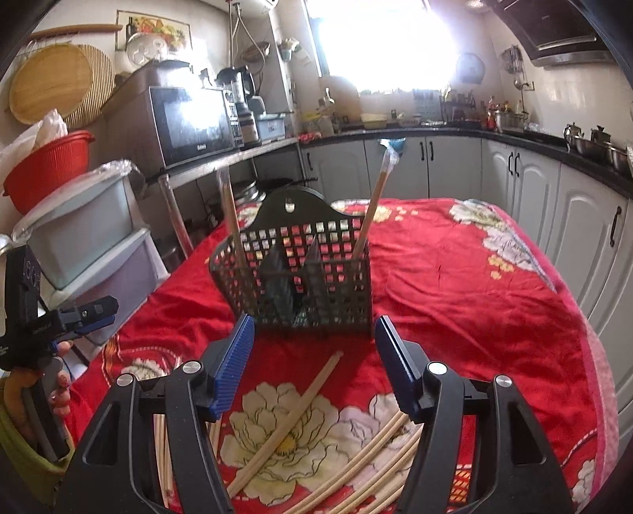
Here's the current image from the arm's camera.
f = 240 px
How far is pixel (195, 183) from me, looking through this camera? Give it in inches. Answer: 42.8 in
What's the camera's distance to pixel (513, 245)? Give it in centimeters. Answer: 33.4 cm
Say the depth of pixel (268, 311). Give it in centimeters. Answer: 27.7 cm
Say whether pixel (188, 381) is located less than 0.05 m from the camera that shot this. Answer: no
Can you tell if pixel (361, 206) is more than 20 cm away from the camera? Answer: yes
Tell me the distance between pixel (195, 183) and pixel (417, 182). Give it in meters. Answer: 1.340 m
